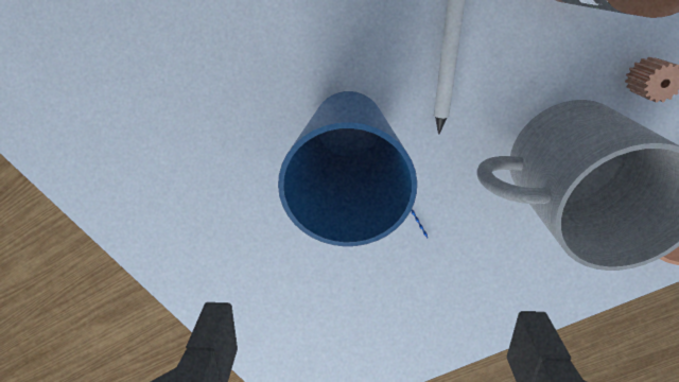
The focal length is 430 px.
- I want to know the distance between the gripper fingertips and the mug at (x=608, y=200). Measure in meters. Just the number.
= 0.276
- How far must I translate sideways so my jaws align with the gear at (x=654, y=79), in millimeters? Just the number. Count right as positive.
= 188
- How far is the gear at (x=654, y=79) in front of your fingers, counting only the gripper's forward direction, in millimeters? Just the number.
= 191
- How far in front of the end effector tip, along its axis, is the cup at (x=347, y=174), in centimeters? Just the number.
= 18.3
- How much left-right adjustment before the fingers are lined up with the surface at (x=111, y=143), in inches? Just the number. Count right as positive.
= -7.5
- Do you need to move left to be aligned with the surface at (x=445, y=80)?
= no
